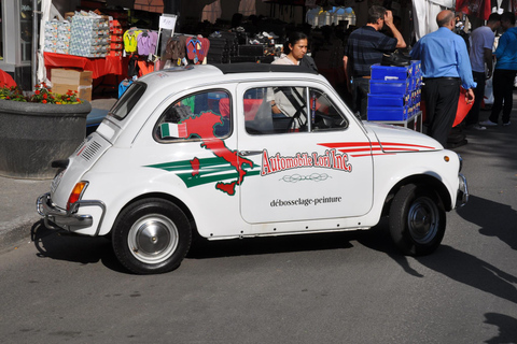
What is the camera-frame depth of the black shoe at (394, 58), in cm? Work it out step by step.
Edge pixels: (382, 57), (411, 59)
Physical span across the view ≈ 36.7 cm
Apparent span = sqrt((411 - 382)^2 + (59 - 57)^2) = 29 px
Focal length ≈ 740 px
Distance = focal length * physical span / apparent span = 740 * 36.7 / 29 = 936.5 cm
